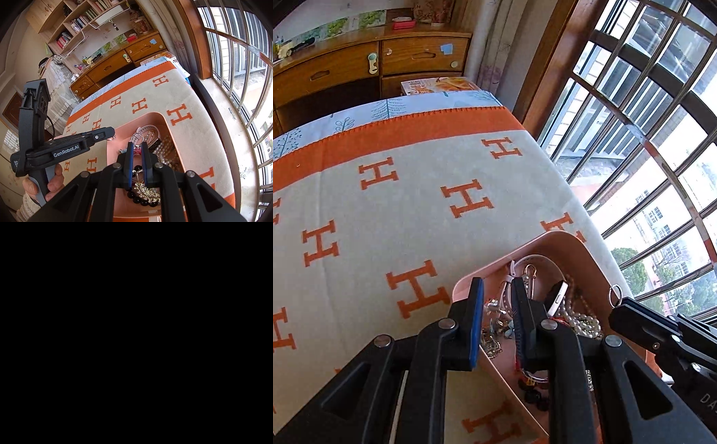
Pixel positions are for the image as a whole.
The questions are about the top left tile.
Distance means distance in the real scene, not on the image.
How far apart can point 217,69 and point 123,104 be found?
75.2 centimetres

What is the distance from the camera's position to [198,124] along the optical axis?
0.179 metres

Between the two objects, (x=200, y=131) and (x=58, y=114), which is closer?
(x=200, y=131)

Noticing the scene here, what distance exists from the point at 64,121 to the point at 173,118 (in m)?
1.777

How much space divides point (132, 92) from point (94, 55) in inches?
53.75

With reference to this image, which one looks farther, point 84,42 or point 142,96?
point 84,42

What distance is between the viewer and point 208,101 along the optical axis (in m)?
0.625

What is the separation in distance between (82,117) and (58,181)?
40.9 centimetres

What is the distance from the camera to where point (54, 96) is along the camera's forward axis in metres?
1.128

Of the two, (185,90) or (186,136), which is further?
(185,90)

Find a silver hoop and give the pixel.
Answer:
[137, 137]

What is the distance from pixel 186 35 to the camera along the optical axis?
50.6 cm

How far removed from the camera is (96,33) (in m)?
0.996

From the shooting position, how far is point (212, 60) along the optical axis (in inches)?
19.70

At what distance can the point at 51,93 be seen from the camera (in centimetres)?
113.6

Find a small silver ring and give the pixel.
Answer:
[113, 136]

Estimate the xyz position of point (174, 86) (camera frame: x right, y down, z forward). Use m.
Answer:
(0.107, -0.088, 0.270)

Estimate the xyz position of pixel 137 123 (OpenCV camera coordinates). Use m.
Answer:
(0.000, 0.013, 0.218)

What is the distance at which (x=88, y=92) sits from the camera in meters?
1.154
